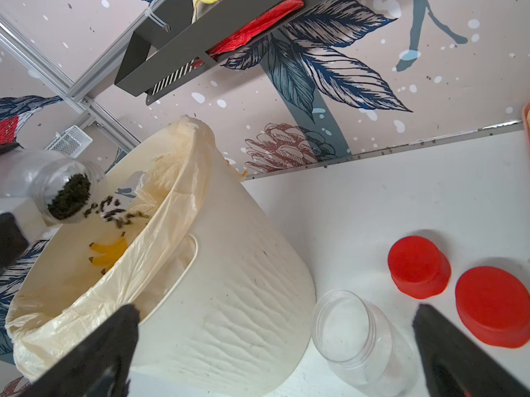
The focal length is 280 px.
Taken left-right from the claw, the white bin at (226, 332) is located 0.052 m left.
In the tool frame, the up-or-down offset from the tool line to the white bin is 0.199 m down.
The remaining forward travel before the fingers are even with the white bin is 0.126 m.
